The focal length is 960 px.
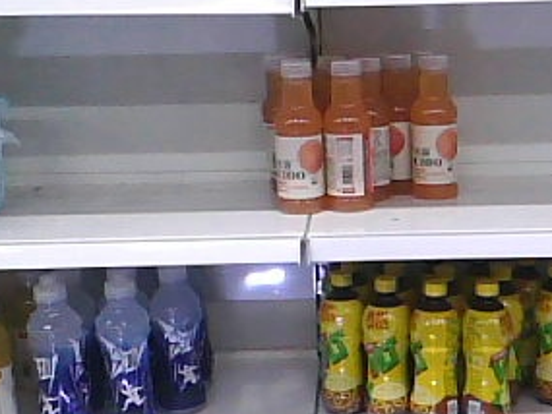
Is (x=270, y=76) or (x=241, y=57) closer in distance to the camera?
(x=270, y=76)

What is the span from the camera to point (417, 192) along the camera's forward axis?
42.93 inches

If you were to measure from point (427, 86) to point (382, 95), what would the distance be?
52mm

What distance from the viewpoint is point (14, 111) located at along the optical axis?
153.0 cm

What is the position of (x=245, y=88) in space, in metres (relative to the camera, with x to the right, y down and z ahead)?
(-0.039, -0.152, 1.249)

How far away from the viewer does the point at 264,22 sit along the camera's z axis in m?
1.22

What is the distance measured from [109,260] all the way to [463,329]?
43.9 centimetres

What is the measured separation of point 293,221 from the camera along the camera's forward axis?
3.454 ft

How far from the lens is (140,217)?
51.00 inches

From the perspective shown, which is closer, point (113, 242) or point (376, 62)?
point (376, 62)

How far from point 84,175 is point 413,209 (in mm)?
653

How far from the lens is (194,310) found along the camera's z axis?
137.4 centimetres

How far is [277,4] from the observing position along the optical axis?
0.95 metres

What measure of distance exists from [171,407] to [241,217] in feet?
1.42

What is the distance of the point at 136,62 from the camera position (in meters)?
1.50

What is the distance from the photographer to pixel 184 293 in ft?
4.48

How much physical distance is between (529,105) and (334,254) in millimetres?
397

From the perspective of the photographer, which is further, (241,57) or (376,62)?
(241,57)

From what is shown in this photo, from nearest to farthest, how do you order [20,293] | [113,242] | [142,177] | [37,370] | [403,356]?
1. [403,356]
2. [113,242]
3. [37,370]
4. [20,293]
5. [142,177]

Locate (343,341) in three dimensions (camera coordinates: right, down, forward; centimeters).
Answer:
(7.6, 15.4, 108.0)

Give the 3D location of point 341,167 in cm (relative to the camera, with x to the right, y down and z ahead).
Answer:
(7.1, -4.3, 104.7)

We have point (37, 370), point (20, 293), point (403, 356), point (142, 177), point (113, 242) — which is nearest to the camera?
point (403, 356)

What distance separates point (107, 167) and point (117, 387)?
0.38m
